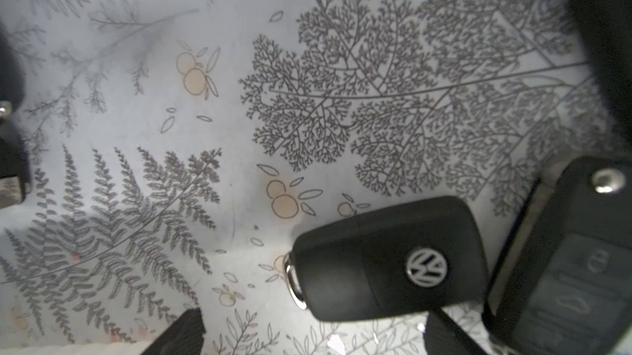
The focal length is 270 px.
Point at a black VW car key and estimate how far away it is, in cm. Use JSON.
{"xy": [398, 259], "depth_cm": 9.0}
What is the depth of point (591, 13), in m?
0.073
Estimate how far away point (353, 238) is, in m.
0.093
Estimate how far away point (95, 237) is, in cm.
13.7
